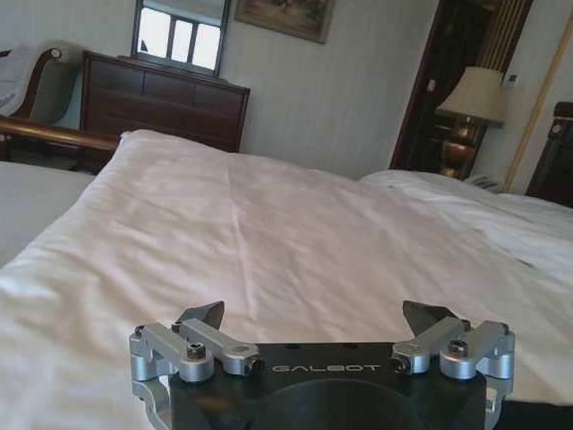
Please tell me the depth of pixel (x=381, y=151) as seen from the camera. 12.7 feet
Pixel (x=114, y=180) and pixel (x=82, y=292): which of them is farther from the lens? pixel (x=114, y=180)
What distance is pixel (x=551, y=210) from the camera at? 5.6 feet
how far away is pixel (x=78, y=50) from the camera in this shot 8.6 feet
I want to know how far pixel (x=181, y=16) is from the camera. 10.2 feet
